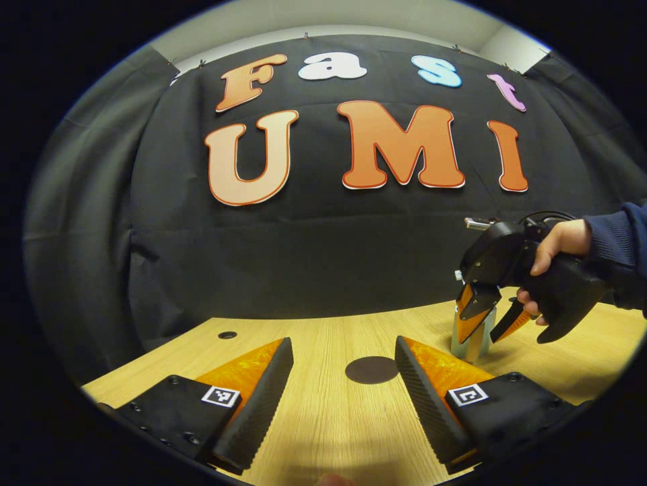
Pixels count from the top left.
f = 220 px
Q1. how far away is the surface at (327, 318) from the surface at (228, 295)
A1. I get 33.4 cm.

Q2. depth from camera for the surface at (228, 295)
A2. Looks like 63.9 cm.

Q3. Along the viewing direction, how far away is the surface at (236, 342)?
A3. 48.6 cm.

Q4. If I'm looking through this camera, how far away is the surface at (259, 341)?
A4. Roughly 49.7 cm from the viewpoint.

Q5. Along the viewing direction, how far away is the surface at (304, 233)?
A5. 60.1 cm.

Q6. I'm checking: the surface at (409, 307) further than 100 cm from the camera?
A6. no

